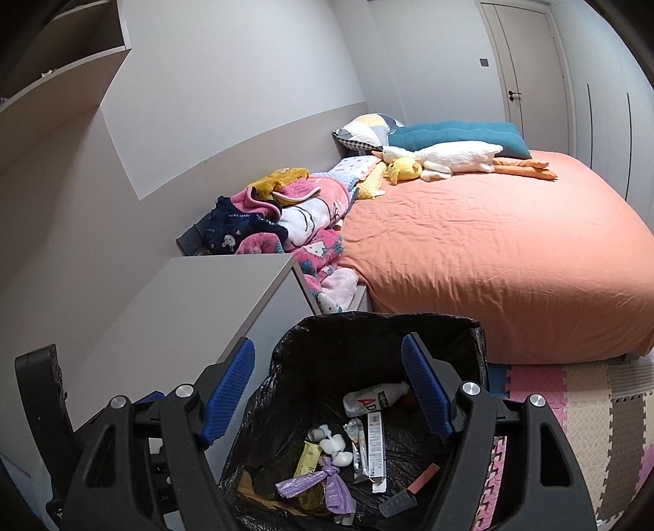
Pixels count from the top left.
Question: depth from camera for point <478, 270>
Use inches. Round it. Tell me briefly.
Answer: The z-distance from the camera to point <478, 270> is 27 inches.

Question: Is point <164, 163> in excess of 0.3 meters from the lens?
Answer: Yes.

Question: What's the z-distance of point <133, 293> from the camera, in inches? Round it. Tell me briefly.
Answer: From the lens, point <133, 293> is about 22 inches away.

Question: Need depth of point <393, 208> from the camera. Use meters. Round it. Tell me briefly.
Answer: From where the picture was taken, point <393, 208> is about 1.08 meters away.

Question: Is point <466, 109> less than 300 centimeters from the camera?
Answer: Yes.

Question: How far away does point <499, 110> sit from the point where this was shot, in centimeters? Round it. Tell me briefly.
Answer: In camera coordinates, point <499, 110> has a depth of 174 centimeters.

